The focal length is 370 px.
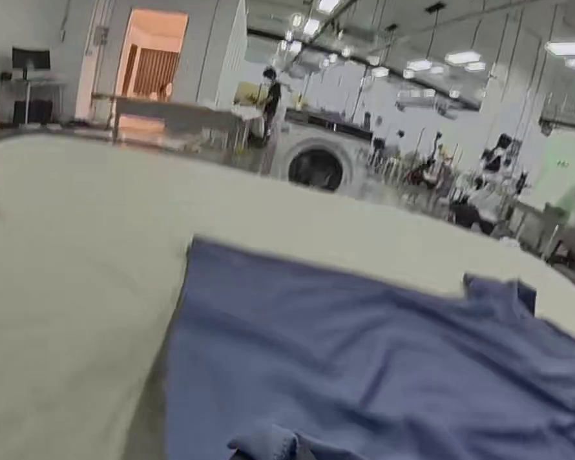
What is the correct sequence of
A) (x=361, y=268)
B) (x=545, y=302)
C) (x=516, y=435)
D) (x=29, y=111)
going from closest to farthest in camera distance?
(x=516, y=435) < (x=361, y=268) < (x=545, y=302) < (x=29, y=111)

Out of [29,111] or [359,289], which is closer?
[359,289]

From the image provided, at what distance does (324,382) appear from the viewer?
0.287 meters

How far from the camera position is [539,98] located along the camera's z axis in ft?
21.148

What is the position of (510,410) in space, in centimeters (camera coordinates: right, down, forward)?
(24.4, 18.3, 31.3)

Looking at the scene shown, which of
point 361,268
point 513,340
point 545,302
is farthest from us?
point 545,302

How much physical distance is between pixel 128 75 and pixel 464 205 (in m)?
6.452

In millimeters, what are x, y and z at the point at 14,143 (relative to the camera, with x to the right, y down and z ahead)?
(-809, -296, 892)

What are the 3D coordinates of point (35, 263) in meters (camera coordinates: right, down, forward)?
(-0.279, 0.028, 0.344)

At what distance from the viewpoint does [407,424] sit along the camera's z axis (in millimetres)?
260

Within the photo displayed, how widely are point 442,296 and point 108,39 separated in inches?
297.60

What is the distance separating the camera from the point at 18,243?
372mm

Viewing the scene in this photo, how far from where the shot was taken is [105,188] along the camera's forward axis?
26.05 inches

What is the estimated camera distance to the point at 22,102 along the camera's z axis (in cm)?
462.8

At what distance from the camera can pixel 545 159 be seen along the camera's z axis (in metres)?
5.279

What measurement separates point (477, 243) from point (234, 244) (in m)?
0.948

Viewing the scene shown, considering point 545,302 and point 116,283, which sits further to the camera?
point 545,302

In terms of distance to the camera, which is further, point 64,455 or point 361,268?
point 361,268

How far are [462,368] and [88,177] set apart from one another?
2.495ft

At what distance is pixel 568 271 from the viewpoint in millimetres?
2132

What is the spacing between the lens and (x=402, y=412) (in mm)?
272

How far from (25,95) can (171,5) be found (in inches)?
125.09

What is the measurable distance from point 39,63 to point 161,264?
631.8 cm
